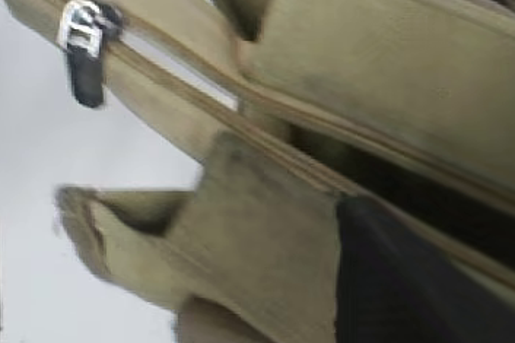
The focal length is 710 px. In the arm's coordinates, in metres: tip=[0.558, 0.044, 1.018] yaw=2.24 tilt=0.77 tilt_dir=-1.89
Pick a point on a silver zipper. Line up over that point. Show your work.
Silver zipper: at (91, 24)
Going straight down, the gripper lands at: (404, 251)
Offset right in the picture ≈ -0.030 m
Offset up in the picture ≈ 0.053 m
Picture right, in the arm's axes = (cos(yaw), sin(yaw)) = (cos(2.24), sin(2.24)) = (-0.620, 0.784)
Picture up, in the arm's axes = (-sin(yaw), cos(yaw)) = (-0.784, -0.620)
Move = offset right × picture right + offset up × picture up = -0.030 × (-0.620, 0.784) + 0.053 × (-0.784, -0.620) = (-0.023, -0.056) m
Target = tip + move = (0.558, 0.044) + (-0.023, -0.056) = (0.535, -0.012) m
Distance to move = √((-0.023)² + (-0.056)²) = 0.061 m
Lined up to begin with (within 0.02 m)? 0.061 ≥ 0.02, so no
